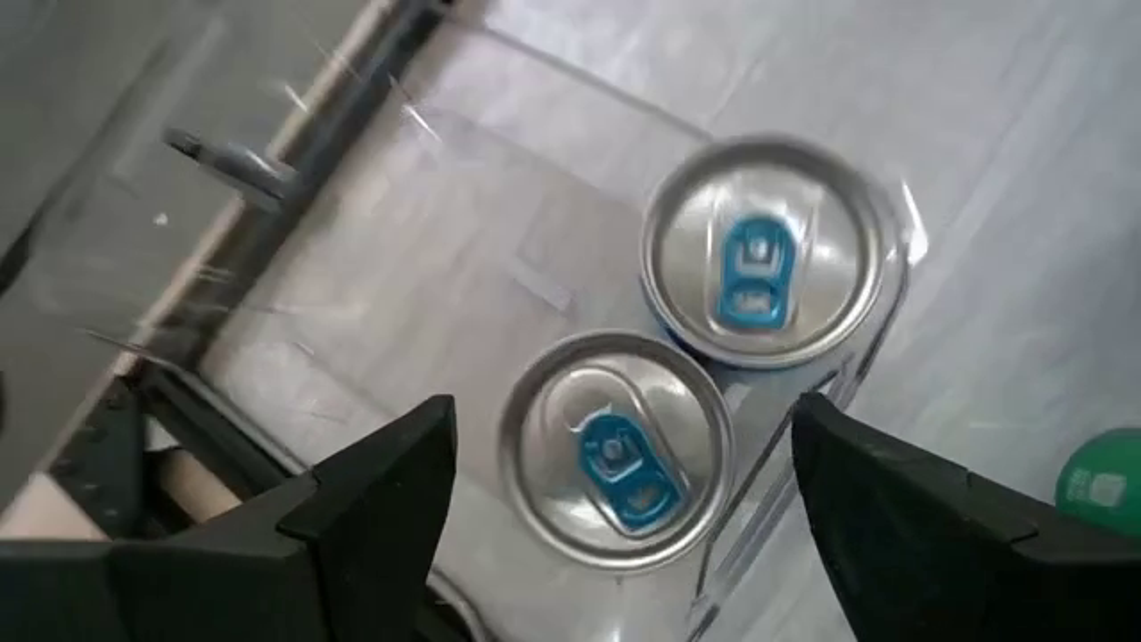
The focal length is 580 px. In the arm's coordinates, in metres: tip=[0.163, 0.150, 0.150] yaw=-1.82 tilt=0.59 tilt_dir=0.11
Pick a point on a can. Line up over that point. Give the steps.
Can: at (615, 434)
Spot straight below the gripper: (642, 430)
Offset right in the image ≈ -0.006 m
Offset up in the image ≈ -0.001 m
Image right, in the arm's axes = (cos(yaw), sin(yaw)) = (cos(-1.82), sin(-1.82)) = (-0.247, -0.969)
Image up, in the arm's axes = (-sin(yaw), cos(yaw)) = (0.969, -0.247)
Move = offset right * image right + offset up * image up = -0.006 * (-0.247, -0.969) + (-0.001) * (0.969, -0.247) = (0.001, 0.006) m
Target = tip + move = (0.163, 0.150) + (0.001, 0.006) = (0.164, 0.156) m
Length of the move = sqrt(0.001^2 + 0.006^2) = 0.006 m
Lined up already (within 0.02 m)? 0.006 < 0.02, so yes
